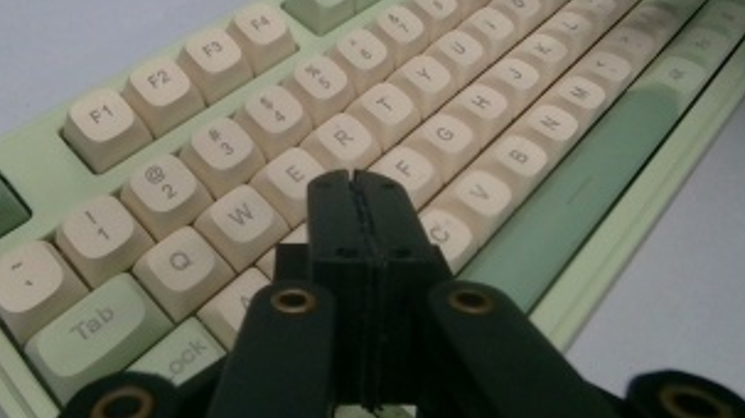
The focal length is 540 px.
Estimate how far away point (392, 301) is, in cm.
7.3
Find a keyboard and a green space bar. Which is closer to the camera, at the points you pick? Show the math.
Keyboard: pixel (458, 62), depth ≈ 17.3 cm
Green space bar: pixel (517, 264), depth ≈ 13.5 cm
Comparison: 13.5 < 17.3
Closer to the camera: green space bar
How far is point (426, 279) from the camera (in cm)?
7.3
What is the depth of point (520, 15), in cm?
18.9
